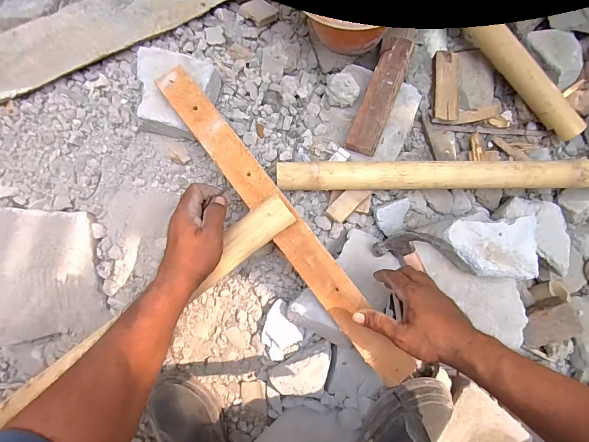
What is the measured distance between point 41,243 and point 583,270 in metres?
1.04

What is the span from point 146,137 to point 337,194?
39.2cm

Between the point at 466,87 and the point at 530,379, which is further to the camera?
the point at 466,87

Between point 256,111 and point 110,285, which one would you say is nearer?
point 110,285

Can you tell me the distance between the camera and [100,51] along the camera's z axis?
709mm

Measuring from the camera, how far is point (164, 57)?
0.66 meters

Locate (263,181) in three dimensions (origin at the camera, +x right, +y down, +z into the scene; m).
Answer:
(-0.048, -0.064, 0.566)

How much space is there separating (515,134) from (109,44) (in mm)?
872

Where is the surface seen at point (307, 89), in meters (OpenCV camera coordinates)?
(0.030, -0.276, 0.734)

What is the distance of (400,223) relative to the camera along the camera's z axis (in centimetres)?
69.3

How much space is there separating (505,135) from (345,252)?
1.580 feet

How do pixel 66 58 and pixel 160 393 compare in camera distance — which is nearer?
pixel 160 393

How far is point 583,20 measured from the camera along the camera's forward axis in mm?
694

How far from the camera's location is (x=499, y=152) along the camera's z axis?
2.480 feet

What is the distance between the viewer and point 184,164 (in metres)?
0.69

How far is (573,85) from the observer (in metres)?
0.73

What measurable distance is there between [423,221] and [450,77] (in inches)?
12.43

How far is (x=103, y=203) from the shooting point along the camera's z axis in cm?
67.8

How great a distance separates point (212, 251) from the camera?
447 millimetres

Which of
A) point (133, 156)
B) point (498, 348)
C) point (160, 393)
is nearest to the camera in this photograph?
point (498, 348)

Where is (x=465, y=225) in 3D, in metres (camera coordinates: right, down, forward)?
(0.277, 0.008, 0.547)

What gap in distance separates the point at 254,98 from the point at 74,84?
358 mm

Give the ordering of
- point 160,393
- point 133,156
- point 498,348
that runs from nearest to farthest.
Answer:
1. point 498,348
2. point 160,393
3. point 133,156
